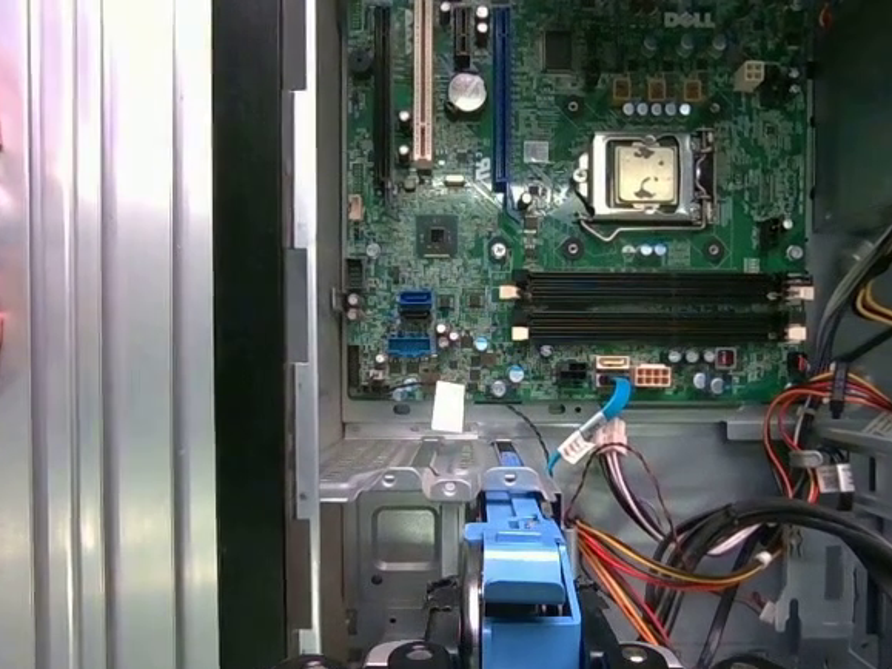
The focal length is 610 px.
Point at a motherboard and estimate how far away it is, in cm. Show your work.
Position in the image: (575, 178)
Endpoints: (347, 201), (808, 201)
Span in the image = 808 - 347 = 461 px
Physical span ≈ 24.7 cm
Depth = focal length * physical span / span in the image = 610 * 24.7 / 461 = 32.7 cm
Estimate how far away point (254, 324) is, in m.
0.166
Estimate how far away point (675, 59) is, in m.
0.321
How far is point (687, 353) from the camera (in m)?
0.317
